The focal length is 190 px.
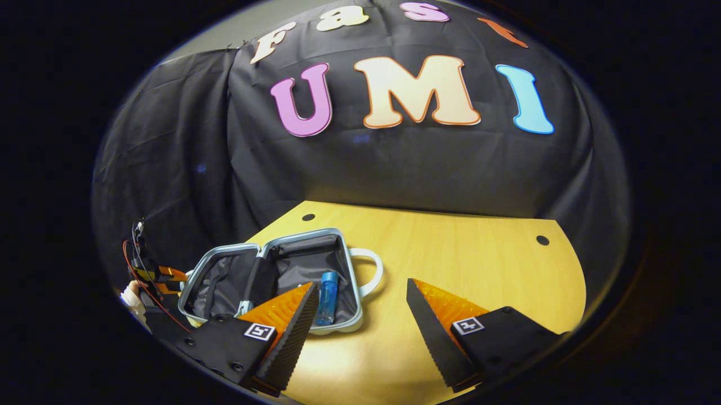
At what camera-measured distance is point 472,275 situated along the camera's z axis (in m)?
0.350

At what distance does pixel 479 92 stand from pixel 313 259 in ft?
2.515

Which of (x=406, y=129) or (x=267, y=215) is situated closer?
(x=406, y=129)

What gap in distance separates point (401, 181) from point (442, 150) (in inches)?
7.44

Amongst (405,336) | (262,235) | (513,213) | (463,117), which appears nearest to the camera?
(405,336)

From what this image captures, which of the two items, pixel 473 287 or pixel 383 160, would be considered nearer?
pixel 473 287

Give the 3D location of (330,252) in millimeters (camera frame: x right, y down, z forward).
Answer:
(-82, 136, 475)

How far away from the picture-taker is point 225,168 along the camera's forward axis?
876 millimetres

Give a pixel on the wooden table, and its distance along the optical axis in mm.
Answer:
(479, 270), 358 mm

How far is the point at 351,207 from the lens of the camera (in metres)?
0.750

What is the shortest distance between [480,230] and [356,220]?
431 mm

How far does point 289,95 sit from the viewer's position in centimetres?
58.6

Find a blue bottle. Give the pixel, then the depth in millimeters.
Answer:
[326,298], 328 millimeters

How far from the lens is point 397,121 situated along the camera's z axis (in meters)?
0.512

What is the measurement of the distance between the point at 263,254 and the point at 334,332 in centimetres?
27.9

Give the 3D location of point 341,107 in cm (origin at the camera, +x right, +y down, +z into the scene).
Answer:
(-6.7, -40.4, 55.2)

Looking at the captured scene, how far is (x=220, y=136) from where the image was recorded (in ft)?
2.573

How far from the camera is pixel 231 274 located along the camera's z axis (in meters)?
0.379

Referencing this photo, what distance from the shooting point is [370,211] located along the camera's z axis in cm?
69.9

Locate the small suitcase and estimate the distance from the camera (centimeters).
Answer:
[306,259], 45.8 centimeters
